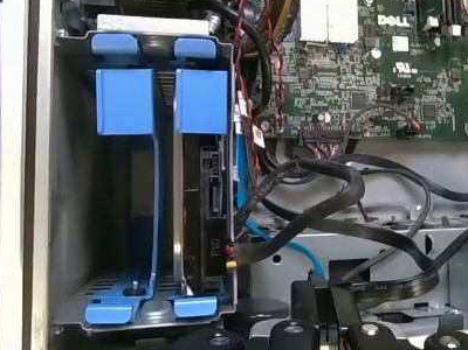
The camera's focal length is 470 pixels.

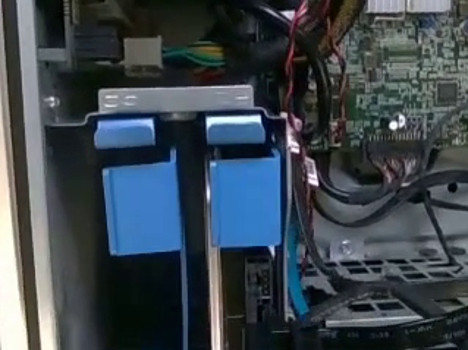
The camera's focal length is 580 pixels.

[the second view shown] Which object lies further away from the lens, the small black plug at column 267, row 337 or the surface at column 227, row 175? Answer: The surface at column 227, row 175
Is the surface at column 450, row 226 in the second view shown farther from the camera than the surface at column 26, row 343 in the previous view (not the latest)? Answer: Yep
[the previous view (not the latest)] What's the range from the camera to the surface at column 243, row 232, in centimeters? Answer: 23.0 cm
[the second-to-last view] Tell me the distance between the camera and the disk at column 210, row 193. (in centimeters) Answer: 19.4 cm
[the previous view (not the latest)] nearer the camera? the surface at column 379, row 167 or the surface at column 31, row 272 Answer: The surface at column 31, row 272
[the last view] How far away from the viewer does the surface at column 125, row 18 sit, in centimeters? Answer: 22.4 cm
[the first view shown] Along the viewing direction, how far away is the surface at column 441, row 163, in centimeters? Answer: 35.8 cm
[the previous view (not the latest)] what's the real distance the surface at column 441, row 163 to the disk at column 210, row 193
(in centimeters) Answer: 24.2 cm
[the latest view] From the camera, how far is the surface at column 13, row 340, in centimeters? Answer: 33.1 cm
